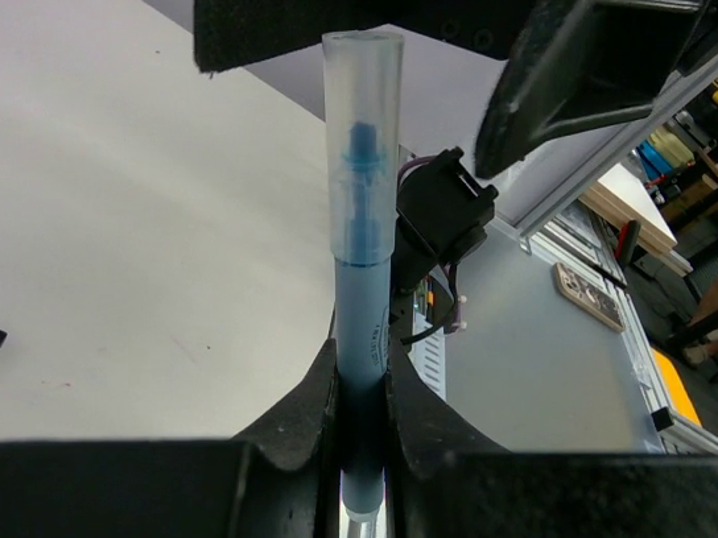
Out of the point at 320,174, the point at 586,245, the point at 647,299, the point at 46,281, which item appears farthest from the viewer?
the point at 647,299

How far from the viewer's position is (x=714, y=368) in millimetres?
3769

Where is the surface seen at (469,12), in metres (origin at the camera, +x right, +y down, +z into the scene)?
(0.030, -0.071, 0.143)

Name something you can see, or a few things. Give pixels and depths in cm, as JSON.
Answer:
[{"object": "translucent light blue cap", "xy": [363, 125], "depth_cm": 8.6}, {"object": "light blue marker", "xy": [360, 298], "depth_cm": 10.2}]

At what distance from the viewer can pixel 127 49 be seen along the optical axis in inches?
21.94

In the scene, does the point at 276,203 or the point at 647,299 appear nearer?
the point at 276,203

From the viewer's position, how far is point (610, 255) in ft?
3.518

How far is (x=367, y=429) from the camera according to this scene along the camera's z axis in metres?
0.114

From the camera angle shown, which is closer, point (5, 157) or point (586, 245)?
point (5, 157)

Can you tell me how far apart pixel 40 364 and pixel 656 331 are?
394.4 centimetres

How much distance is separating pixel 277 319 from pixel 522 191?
0.527 m

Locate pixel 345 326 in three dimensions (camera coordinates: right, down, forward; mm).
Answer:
(-3, 12, 106)

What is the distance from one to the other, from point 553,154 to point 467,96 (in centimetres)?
15.8

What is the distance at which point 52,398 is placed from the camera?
0.987 feet

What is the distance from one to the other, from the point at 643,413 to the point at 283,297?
567 millimetres

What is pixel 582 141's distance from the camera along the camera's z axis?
751 millimetres

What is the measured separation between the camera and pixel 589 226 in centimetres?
109.2

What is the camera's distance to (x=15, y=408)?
0.943 ft
